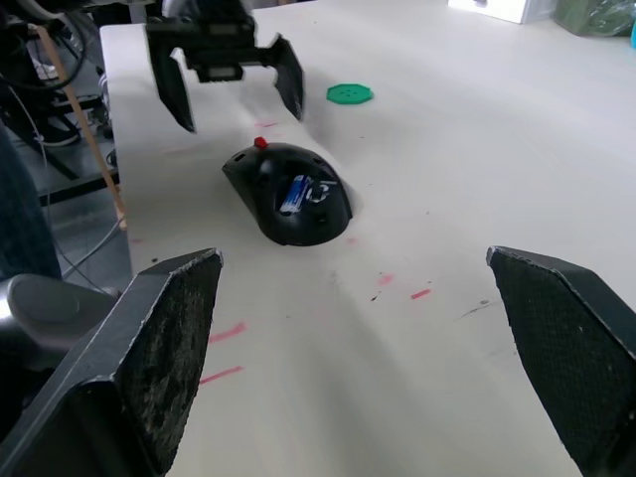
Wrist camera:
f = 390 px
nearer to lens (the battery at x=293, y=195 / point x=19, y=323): The battery at x=293, y=195
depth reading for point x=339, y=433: 0.150 m
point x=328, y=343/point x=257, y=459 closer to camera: Point x=257, y=459
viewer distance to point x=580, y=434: 0.067 m
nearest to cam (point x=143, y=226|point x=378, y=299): Point x=378, y=299
